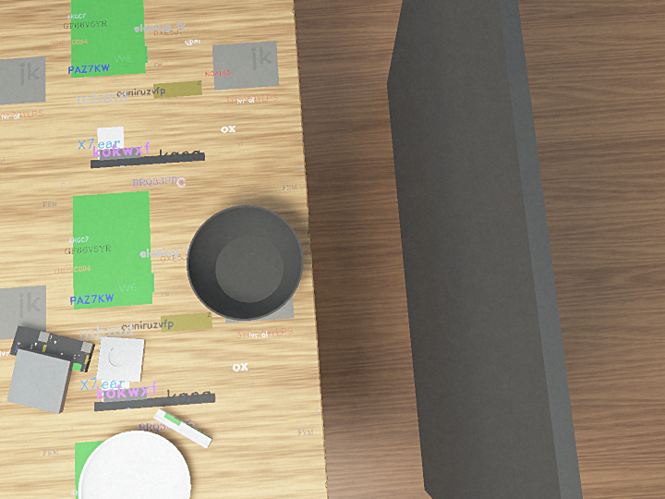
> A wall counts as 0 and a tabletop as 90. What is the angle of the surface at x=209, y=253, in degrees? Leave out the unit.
34
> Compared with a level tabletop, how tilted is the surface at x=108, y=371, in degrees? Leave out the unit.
0
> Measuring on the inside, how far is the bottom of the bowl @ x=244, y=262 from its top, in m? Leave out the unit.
0.060
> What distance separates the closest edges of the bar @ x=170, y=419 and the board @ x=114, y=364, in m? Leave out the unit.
0.049
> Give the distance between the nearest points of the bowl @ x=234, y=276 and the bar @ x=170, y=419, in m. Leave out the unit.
0.165
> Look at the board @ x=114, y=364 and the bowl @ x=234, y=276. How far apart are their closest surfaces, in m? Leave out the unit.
0.114
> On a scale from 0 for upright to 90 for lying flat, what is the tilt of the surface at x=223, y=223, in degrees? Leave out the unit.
25
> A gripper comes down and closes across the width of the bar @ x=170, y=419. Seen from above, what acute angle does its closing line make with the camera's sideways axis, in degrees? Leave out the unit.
62
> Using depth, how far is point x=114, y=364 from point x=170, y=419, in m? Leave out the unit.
0.119
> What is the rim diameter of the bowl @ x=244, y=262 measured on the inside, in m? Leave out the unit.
0.163
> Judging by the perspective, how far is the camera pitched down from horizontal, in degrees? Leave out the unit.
80
